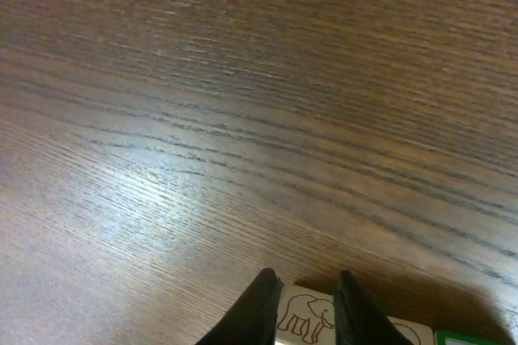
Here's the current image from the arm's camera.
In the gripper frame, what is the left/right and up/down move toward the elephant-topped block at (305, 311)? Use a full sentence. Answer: Aligning the claw with the elephant-topped block at (305, 311) in the tool frame takes 0.1 cm right and 2.9 cm down.
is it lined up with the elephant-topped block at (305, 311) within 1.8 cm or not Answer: No
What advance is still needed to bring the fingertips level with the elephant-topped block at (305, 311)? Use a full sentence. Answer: The fingertips would come level with the elephant-topped block at (305, 311) after a forward move of 1.6 cm.
